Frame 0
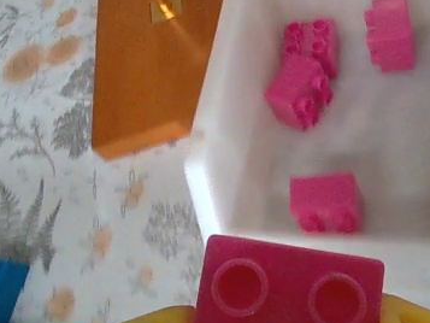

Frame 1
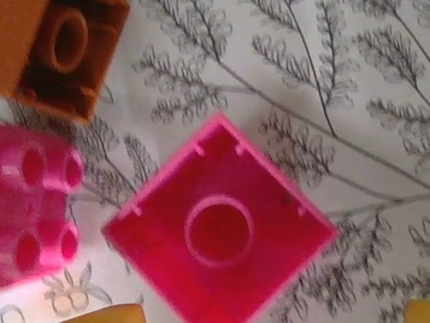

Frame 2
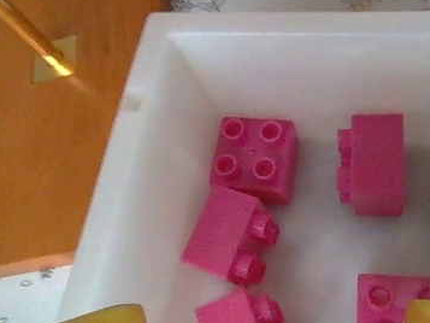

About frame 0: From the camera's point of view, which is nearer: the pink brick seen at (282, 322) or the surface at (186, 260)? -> pink brick seen at (282, 322)
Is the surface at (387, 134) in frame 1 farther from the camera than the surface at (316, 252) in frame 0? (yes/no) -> yes
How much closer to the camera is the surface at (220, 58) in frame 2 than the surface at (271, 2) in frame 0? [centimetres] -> 10.8
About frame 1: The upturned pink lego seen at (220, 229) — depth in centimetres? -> 9.2
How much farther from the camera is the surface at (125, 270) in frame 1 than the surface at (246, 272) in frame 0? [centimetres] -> 2.9
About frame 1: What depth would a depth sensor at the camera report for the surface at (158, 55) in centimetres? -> 11.6
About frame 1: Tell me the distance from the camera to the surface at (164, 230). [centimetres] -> 9.3
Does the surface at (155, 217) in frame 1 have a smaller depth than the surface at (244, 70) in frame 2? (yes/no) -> yes
